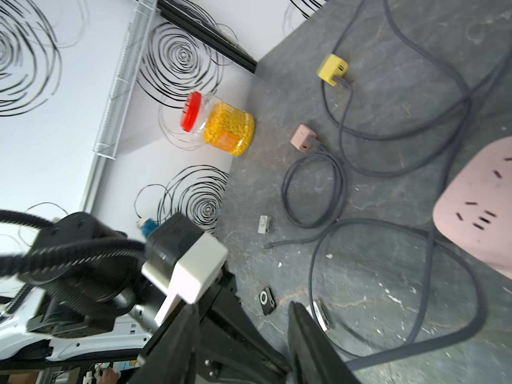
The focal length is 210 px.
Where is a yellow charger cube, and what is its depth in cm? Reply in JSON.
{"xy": [333, 67], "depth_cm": 39.3}
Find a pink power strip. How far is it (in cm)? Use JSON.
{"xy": [485, 216], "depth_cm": 18.2}
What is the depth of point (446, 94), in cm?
25.3
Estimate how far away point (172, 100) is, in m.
0.729
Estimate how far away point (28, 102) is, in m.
0.563
